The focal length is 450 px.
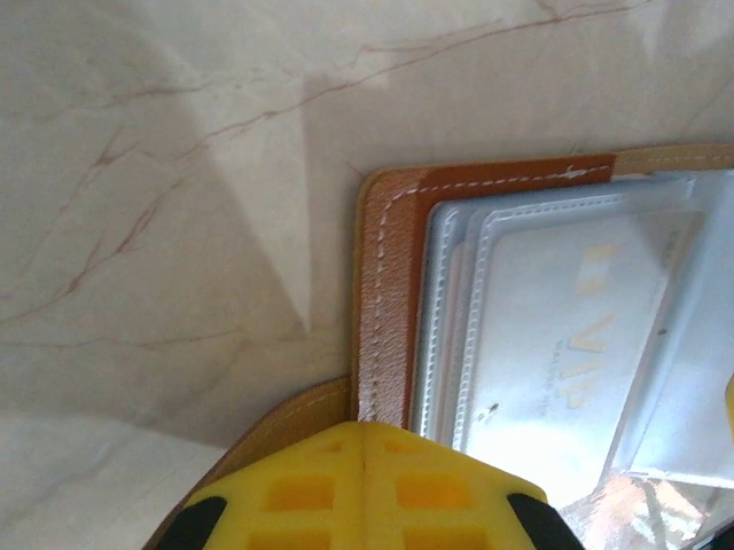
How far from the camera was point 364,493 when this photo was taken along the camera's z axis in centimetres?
6.4

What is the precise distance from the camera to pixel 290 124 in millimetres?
66

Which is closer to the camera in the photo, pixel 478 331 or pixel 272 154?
pixel 272 154

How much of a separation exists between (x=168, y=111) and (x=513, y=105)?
0.194 feet

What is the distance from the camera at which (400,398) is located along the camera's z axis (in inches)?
3.65

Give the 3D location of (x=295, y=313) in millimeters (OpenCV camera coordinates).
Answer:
(-12, 7, 80)

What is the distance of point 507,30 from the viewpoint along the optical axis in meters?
0.075

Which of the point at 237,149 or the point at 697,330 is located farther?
the point at 697,330

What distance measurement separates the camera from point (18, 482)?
7.1cm

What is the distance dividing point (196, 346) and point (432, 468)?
0.142ft

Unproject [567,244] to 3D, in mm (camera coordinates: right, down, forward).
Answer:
(41, -6, 89)

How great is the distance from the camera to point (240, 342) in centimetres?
7.8

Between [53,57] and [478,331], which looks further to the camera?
[478,331]

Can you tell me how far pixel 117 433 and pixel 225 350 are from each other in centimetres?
2.2

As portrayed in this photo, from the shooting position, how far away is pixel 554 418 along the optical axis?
0.367ft

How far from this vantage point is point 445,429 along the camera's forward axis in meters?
0.099

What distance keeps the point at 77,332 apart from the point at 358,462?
47 mm

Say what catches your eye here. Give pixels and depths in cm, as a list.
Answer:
- pale silvery credit card (568, 367): 10.5 cm
